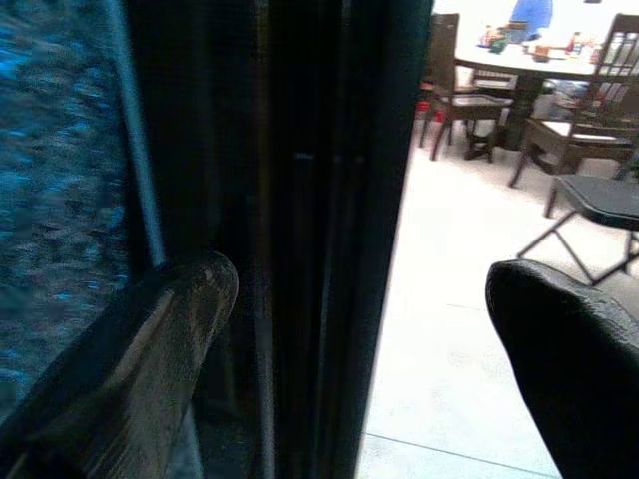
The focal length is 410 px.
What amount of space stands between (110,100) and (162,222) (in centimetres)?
3.2

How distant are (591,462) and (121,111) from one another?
0.116 m

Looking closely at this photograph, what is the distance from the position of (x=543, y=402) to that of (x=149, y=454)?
7.3 centimetres

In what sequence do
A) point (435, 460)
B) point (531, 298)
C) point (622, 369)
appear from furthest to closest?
1. point (435, 460)
2. point (531, 298)
3. point (622, 369)

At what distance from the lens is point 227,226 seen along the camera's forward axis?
0.113 metres

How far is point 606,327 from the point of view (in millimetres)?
65

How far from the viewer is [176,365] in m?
0.072

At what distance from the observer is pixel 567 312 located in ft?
0.236

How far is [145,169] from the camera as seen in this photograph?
97 millimetres

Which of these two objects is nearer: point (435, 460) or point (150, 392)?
point (150, 392)

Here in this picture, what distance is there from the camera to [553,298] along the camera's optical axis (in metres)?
0.076

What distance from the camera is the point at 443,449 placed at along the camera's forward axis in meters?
0.905

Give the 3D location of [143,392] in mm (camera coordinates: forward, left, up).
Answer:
(60, 26, -23)

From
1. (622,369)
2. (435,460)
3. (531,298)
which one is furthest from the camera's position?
(435,460)

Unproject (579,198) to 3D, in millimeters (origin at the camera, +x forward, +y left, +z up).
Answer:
(1095, -721, 114)

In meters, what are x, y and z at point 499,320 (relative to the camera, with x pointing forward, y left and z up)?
(0.097, -0.044, -0.020)

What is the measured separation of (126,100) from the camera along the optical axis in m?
0.089

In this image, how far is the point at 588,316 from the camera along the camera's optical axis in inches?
2.68

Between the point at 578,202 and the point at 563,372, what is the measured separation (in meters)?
1.228

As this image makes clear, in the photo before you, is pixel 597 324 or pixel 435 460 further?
pixel 435 460

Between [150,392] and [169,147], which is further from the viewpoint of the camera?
[169,147]

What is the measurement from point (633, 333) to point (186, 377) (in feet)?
0.253
